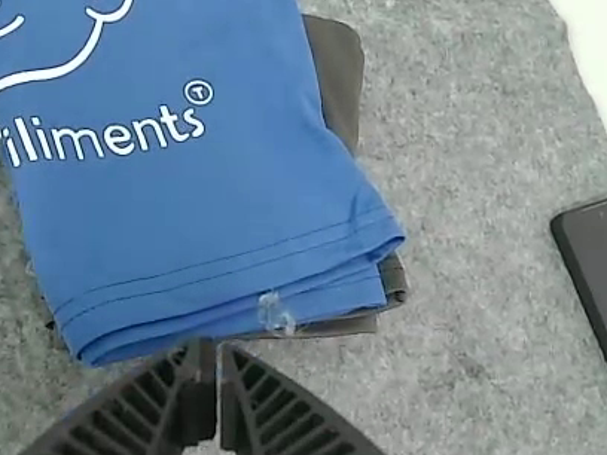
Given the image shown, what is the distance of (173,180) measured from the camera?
0.890 feet

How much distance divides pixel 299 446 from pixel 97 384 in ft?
0.615

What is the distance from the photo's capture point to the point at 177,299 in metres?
0.244

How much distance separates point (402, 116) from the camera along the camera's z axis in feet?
1.307

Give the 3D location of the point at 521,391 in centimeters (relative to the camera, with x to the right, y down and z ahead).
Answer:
(11.9, 9.0, 37.3)

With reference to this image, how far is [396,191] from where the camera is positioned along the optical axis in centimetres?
37.7

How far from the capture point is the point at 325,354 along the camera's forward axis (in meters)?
0.322

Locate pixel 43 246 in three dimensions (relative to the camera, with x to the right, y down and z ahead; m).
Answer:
(-0.092, 0.007, 0.234)

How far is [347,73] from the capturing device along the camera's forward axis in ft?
1.112

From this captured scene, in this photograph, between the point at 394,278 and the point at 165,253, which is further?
the point at 394,278

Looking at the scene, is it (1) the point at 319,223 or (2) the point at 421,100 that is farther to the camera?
(2) the point at 421,100

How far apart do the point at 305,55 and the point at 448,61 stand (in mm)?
147

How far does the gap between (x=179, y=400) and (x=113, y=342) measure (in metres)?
0.119

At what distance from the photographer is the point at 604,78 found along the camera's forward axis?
1.654 ft

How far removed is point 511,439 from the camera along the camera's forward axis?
0.359 m

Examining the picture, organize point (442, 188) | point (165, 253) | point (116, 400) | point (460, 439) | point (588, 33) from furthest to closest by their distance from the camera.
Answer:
point (588, 33)
point (442, 188)
point (460, 439)
point (165, 253)
point (116, 400)

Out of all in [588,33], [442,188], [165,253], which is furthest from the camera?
[588,33]

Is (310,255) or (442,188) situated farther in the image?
(442,188)

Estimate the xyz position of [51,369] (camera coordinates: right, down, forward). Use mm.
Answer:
(-100, 56, 259)

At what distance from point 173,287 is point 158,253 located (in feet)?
0.049

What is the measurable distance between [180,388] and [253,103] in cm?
20.3

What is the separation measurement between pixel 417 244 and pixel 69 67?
7.94 inches

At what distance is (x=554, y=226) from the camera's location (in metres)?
0.426
